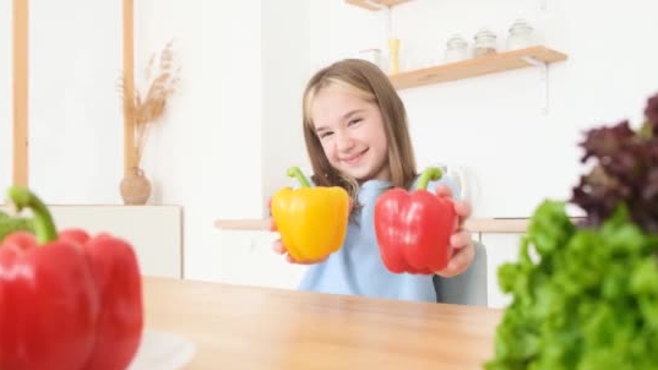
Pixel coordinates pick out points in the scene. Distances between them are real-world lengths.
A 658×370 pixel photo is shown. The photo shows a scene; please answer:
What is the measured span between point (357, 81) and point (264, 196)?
1.47 meters

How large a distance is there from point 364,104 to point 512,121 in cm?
110

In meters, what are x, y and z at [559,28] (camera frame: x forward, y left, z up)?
(2.41, -0.87, 0.59)

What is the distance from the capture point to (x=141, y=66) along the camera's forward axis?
146 inches

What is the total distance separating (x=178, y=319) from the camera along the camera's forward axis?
768 mm

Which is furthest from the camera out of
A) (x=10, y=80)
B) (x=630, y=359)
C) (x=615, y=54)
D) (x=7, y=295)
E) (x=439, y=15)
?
(x=10, y=80)

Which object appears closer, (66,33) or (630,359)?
(630,359)

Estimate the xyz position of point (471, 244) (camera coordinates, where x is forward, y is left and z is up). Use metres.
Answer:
(1.11, -0.25, -0.10)

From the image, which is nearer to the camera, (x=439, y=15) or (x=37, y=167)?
(x=439, y=15)

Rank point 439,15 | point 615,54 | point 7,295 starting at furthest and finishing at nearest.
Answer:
point 439,15, point 615,54, point 7,295

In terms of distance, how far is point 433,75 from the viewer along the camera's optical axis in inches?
103

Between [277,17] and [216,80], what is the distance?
455 mm

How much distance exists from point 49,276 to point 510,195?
7.62 feet

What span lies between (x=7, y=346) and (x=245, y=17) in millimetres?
2897

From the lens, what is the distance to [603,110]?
2300 millimetres

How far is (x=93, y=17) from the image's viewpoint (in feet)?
11.8

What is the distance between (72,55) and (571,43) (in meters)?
2.59

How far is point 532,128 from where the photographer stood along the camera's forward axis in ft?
8.10

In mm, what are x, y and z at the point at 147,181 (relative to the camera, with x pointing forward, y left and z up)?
(3448, 975, 16)

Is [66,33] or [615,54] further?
[66,33]

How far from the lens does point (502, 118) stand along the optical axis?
101 inches

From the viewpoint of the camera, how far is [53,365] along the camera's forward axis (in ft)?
1.24

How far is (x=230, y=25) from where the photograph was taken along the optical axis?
3.21m
